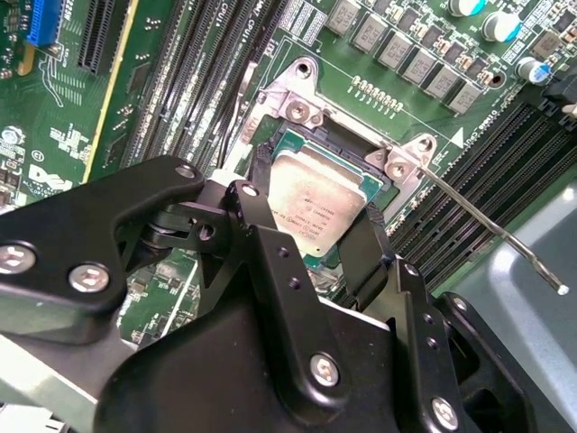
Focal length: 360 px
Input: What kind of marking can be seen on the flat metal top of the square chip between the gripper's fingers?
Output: It has several lines of small, faint printed text.
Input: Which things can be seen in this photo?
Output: A black gripper with metal screws, a green circuit board, a square metal-topped chip, a metal socket bracket with a lever, and long dark memory slots are in view.
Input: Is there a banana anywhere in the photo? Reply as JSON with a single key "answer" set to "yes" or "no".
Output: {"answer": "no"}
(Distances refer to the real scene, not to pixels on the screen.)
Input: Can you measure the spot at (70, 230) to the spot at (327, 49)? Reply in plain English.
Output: Somewhere around 100 millimeters.
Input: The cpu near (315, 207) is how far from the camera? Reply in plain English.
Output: The cpu near (315, 207) sits about 149 millimeters away.
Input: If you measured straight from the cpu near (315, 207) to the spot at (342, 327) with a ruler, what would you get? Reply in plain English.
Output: It comes to 71 millimeters.
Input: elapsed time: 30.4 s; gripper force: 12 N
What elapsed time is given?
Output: 30.4 s
